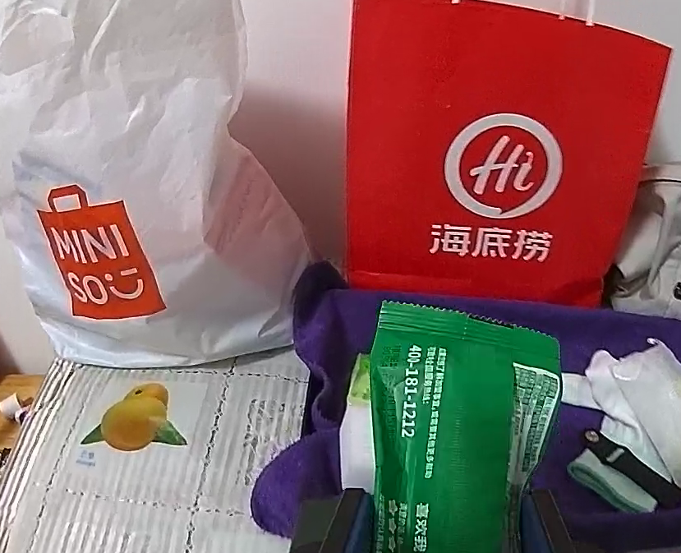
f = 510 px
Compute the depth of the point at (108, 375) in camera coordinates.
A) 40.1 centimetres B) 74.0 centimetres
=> A) 40.1 centimetres
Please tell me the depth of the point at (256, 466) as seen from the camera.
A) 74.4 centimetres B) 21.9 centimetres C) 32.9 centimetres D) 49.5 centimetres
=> C) 32.9 centimetres
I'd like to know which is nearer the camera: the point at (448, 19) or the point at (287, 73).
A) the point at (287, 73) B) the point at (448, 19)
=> B) the point at (448, 19)
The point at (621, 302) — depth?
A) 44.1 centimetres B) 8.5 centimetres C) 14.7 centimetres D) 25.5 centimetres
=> A) 44.1 centimetres
